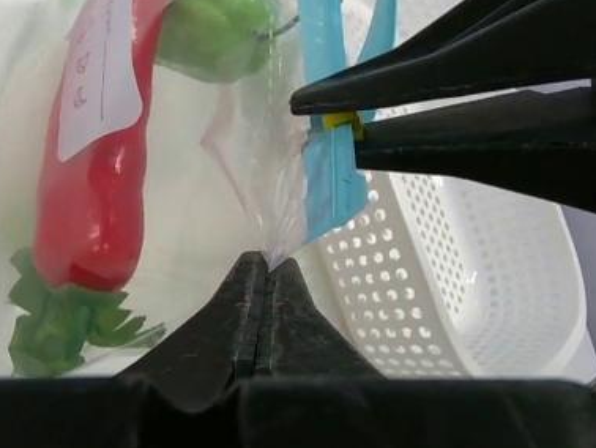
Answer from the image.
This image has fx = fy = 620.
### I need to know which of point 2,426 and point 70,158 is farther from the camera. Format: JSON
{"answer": "point 70,158"}

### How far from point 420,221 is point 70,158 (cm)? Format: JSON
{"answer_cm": 35.7}

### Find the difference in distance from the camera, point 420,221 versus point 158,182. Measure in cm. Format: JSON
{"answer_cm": 18.6}

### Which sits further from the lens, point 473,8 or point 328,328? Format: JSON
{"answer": "point 473,8"}

